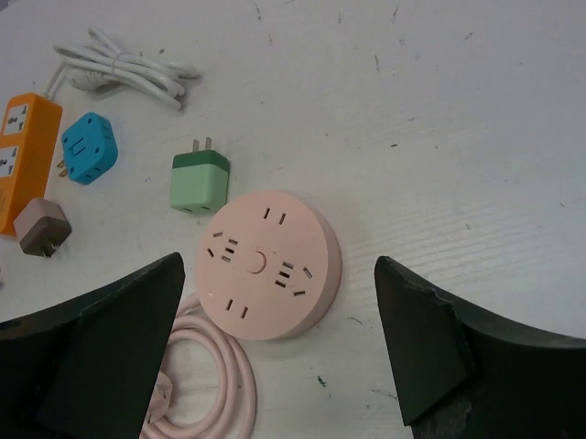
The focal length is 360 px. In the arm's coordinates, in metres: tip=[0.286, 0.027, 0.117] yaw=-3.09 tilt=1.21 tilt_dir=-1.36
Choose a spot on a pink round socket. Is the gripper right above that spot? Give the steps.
Pink round socket: at (269, 258)
Where the gripper would land: (340, 288)
Offset right in the picture ≈ -0.042 m
Offset up in the picture ≈ 0.019 m
Picture right, in the arm's axes = (cos(yaw), sin(yaw)) = (cos(-3.09), sin(-3.09)) = (-0.999, -0.052)
Picture up, in the arm's axes = (-sin(yaw), cos(yaw)) = (0.052, -0.999)
Move = offset right × picture right + offset up × picture up = -0.042 × (-0.999, -0.052) + 0.019 × (0.052, -0.999) = (0.043, -0.017) m
New position = tip + move = (0.286, 0.027) + (0.043, -0.017) = (0.329, 0.010) m
Length of the move = √(0.043² + (-0.017)²) = 0.046 m
Lined up (within 0.02 m)? 0.046 ≥ 0.02, so no
